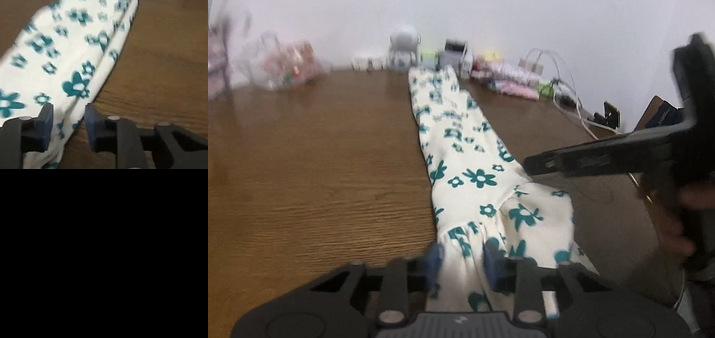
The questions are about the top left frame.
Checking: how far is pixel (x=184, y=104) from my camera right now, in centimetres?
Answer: 23.6
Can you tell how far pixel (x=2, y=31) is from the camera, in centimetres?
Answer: 29.3
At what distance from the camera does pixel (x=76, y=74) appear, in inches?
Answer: 8.6
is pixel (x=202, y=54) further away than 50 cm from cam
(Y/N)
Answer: N
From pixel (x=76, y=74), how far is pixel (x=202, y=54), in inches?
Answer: 7.0
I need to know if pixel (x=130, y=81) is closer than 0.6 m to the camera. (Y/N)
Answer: Y
